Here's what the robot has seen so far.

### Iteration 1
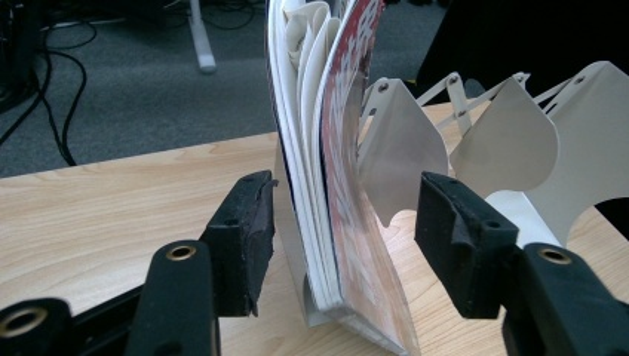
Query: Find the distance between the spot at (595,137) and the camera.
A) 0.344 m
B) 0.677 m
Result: A
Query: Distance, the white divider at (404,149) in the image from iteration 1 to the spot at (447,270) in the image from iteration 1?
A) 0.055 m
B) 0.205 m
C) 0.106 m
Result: B
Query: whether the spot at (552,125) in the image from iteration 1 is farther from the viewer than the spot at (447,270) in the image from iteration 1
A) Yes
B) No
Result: A

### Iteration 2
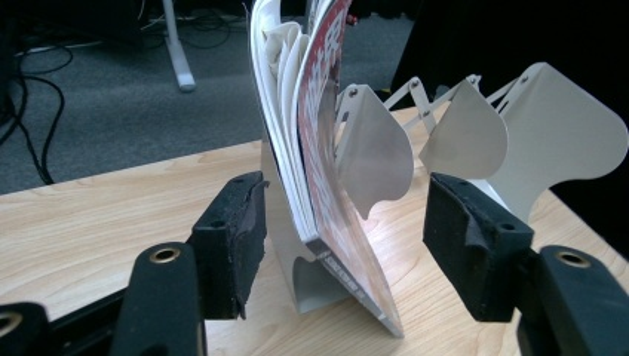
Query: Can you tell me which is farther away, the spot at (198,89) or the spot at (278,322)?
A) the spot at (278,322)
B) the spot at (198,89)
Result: B
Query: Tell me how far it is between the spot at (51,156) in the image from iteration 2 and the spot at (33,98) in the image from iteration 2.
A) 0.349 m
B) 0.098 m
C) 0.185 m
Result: A

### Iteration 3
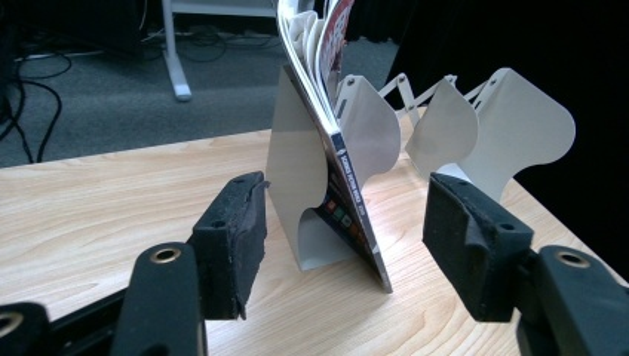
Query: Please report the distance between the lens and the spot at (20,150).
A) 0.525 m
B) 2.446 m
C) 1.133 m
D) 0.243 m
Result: C
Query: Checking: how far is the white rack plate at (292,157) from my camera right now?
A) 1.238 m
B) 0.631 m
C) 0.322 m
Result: C
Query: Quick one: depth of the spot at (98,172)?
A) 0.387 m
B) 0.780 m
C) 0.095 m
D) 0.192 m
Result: A
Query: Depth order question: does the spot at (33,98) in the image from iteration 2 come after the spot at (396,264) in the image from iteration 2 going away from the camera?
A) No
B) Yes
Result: B
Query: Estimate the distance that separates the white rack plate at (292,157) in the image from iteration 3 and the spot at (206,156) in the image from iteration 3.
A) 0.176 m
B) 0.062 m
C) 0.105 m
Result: A
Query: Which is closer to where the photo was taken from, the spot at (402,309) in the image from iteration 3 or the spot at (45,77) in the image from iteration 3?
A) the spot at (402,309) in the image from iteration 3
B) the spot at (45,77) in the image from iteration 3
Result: A
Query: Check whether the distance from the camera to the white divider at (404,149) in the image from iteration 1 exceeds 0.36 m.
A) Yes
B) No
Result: B
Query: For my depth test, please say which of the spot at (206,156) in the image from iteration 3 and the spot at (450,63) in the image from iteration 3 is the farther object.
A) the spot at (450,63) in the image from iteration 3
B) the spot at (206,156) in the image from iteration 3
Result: A
